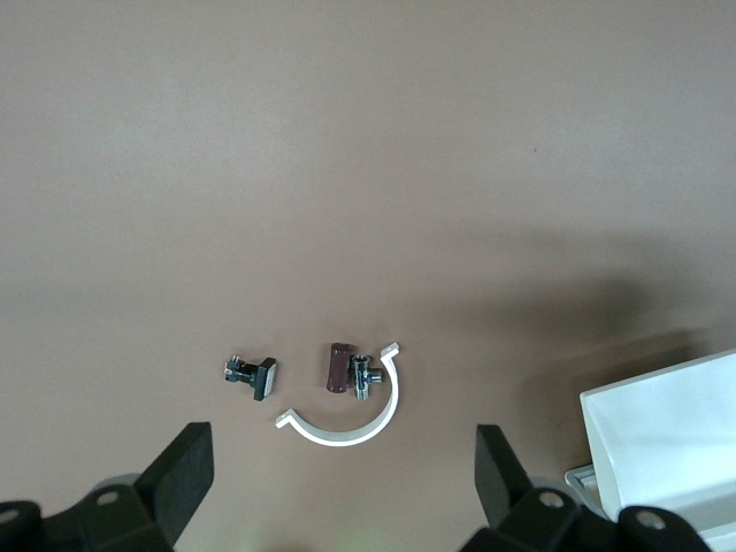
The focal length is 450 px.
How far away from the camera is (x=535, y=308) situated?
601 millimetres

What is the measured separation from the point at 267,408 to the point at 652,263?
560 millimetres

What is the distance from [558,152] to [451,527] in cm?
56.1

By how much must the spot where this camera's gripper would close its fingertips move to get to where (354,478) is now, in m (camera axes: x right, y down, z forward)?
(-0.014, 0.228, 0.486)

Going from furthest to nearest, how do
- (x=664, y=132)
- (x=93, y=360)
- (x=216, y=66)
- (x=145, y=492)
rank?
1. (x=93, y=360)
2. (x=664, y=132)
3. (x=216, y=66)
4. (x=145, y=492)

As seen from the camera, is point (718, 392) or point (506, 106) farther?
point (718, 392)

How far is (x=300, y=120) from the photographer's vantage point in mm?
537

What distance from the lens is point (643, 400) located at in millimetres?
567

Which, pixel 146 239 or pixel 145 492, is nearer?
pixel 145 492

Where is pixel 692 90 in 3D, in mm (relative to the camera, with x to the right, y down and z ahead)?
(395, -234, 543)

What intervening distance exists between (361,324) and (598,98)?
0.410 meters

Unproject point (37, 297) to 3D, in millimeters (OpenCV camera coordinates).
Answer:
(-436, 21, 576)

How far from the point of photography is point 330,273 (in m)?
0.581

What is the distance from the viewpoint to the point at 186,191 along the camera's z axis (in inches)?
21.72

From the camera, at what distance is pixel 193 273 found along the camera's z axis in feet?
1.889

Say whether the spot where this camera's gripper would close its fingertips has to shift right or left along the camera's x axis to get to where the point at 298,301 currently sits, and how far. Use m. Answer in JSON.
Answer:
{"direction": "left", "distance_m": 0.086}

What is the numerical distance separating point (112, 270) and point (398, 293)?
1.221 feet

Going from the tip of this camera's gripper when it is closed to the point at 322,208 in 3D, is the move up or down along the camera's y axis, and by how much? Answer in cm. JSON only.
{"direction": "up", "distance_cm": 15.3}

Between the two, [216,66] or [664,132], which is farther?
[664,132]

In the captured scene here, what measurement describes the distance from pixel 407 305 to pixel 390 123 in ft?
0.759

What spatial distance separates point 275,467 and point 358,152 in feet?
1.494

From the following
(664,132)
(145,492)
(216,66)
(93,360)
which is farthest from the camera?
(93,360)

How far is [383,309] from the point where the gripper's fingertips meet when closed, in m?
0.431

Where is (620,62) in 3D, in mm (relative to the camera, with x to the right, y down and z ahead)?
(300, -264, 533)

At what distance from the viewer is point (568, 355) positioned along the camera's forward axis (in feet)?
2.030

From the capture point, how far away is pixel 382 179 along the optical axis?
0.556 m

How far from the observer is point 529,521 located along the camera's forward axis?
0.097 metres
